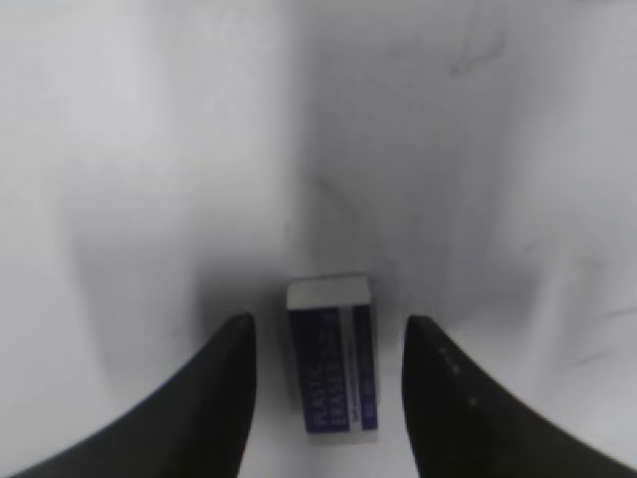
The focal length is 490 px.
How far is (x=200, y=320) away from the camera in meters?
0.124

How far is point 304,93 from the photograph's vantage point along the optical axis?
96mm

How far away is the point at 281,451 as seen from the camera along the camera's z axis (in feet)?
0.488

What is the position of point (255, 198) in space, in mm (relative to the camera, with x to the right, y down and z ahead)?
(-14, -5, 107)

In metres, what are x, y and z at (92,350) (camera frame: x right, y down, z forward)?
(-0.058, 0.033, 0.127)

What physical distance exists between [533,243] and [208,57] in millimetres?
82

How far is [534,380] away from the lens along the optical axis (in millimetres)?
136

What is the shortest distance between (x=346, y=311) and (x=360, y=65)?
0.053m

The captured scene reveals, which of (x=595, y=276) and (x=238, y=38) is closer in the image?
(x=238, y=38)

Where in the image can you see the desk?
[150, 150]

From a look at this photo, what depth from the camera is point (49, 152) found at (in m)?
0.101

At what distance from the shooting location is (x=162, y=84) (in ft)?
0.312

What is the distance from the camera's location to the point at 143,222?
11.0 cm

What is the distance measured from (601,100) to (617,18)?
1.5 centimetres

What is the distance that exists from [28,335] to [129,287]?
0.103 feet

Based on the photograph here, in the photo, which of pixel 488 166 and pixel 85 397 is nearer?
pixel 488 166

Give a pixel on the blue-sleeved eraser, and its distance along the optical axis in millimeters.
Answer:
(334, 358), 118 millimeters

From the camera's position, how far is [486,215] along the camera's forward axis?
0.110 m

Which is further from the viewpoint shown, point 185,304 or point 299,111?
point 185,304
